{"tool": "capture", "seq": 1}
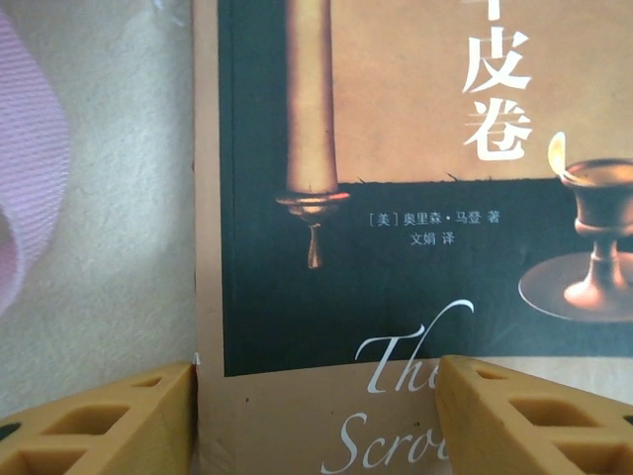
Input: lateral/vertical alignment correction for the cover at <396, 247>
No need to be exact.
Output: 2 cm right and 3 cm up should do it.
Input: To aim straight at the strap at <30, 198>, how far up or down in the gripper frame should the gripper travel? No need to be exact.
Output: I'd say 4 cm up.
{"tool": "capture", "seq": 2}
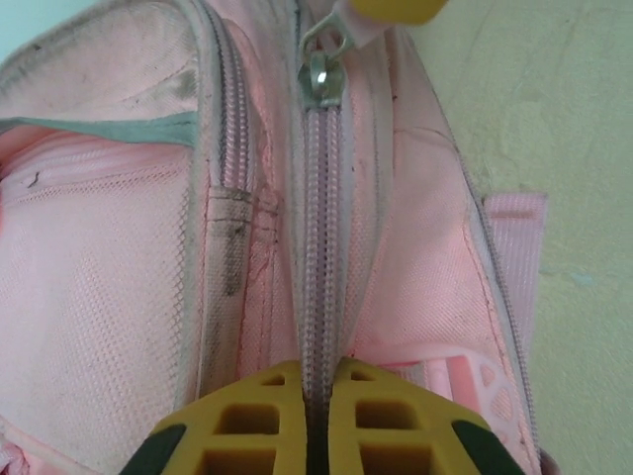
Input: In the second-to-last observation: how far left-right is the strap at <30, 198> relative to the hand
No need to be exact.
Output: Maybe 6 cm left.
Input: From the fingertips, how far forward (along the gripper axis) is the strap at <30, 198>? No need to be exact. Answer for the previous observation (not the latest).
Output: The strap at <30, 198>: 1 cm.
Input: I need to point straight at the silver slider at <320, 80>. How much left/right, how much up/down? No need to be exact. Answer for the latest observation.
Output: 0 cm right and 7 cm up to line up with the silver slider at <320, 80>.
